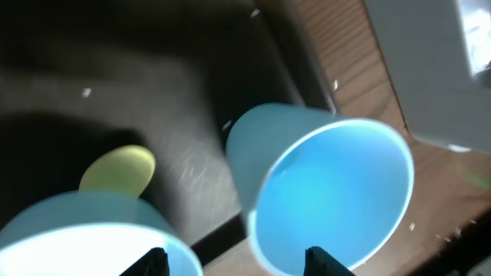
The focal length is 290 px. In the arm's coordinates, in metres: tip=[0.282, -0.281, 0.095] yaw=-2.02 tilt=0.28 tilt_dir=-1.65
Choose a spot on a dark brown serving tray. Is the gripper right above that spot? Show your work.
Dark brown serving tray: pixel (175, 62)
Where the gripper would land: (192, 160)
Gap right in the image ~ -0.008 m
Gap up in the image ~ 0.060 m
Image right, in the arm's axes = (cos(yaw), sin(yaw)) = (cos(-2.02), sin(-2.02)) = (-0.434, -0.901)
Image up, in the arm's axes = (-sin(yaw), cos(yaw)) = (0.901, -0.434)
Move = gap right * image right + gap up * image up = -0.008 * (-0.434, -0.901) + 0.060 * (0.901, -0.434) = (0.058, -0.019) m
New position = tip + move = (0.282, -0.281) + (0.058, -0.019) = (0.340, -0.300) m
Length of the move = sqrt(0.058**2 + (-0.019)**2) = 0.061 m
Lined up (within 0.02 m)? 0.061 >= 0.02, so no
